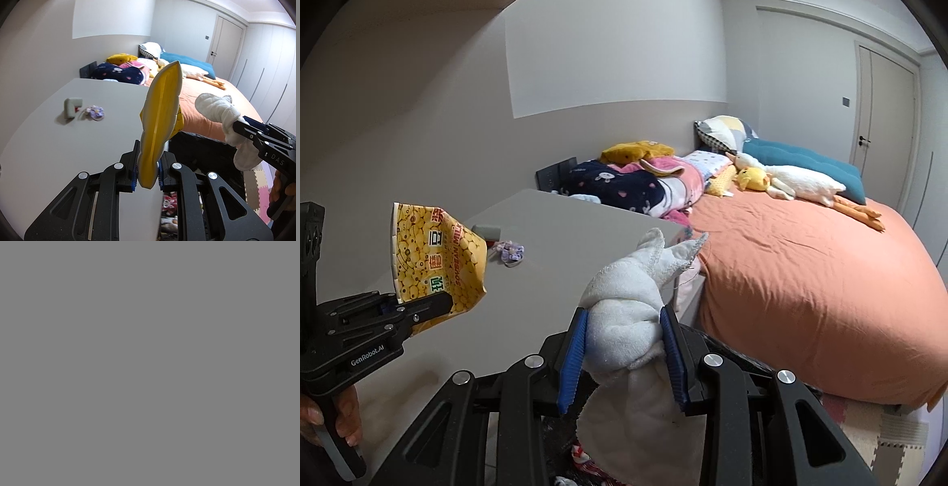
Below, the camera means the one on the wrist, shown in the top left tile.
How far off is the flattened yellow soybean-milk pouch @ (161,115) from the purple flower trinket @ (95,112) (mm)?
275 millimetres
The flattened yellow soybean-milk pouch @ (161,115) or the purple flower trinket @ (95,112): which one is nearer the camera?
The flattened yellow soybean-milk pouch
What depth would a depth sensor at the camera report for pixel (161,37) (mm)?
2269 millimetres
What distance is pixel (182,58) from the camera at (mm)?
1751 millimetres
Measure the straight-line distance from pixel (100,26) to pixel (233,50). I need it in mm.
3320 millimetres
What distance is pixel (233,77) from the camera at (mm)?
2435 millimetres
